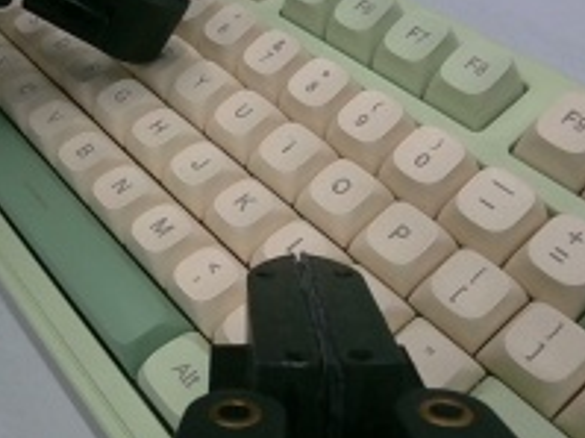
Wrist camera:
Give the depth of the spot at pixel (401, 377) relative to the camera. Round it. Approximately 0.08 meters.
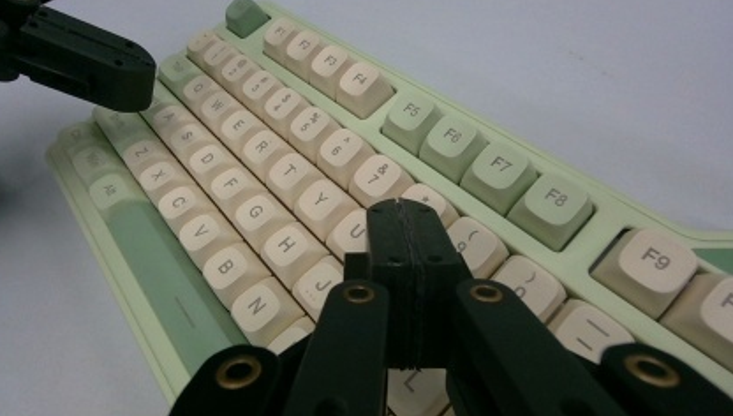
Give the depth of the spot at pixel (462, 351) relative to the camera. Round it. Approximately 0.07 meters.
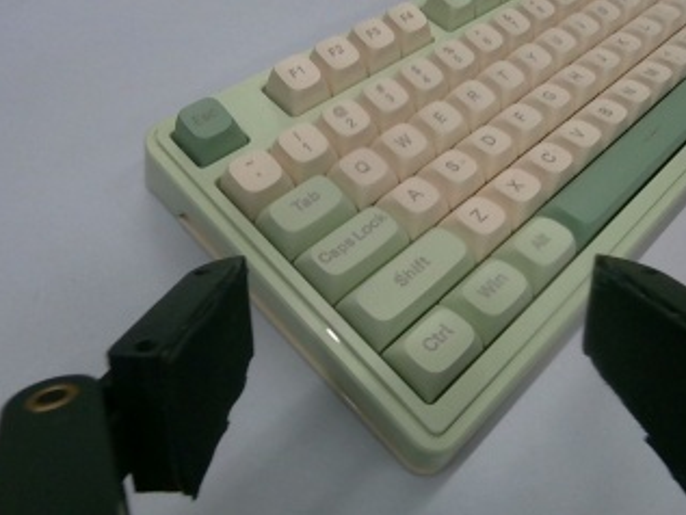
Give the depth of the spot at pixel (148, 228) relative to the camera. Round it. Approximately 0.18 meters.
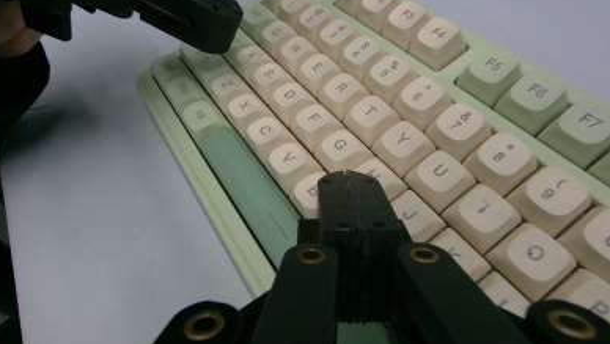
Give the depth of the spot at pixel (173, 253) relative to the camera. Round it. Approximately 0.16 meters.
